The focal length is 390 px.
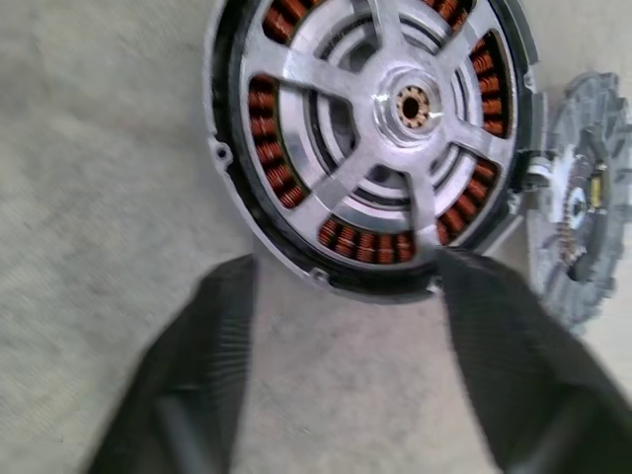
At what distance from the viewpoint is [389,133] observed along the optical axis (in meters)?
0.108

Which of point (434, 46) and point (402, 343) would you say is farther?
point (402, 343)

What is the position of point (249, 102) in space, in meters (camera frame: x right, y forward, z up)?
(-0.016, 0.100, 0.035)

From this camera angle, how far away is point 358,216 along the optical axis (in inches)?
4.55

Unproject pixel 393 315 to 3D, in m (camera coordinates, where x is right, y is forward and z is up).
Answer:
(0.030, 0.145, -0.029)

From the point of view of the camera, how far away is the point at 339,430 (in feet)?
0.458

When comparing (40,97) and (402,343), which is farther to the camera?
(402,343)

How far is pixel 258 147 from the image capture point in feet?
0.336

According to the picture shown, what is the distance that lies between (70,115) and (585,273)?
0.633 ft

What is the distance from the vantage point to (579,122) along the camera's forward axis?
14.8 cm

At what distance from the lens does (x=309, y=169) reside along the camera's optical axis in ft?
0.351

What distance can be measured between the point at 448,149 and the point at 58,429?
0.140m

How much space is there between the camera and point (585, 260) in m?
0.160

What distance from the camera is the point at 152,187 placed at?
110 mm

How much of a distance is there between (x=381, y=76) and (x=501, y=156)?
0.166ft

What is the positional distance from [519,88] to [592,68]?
10.0 cm
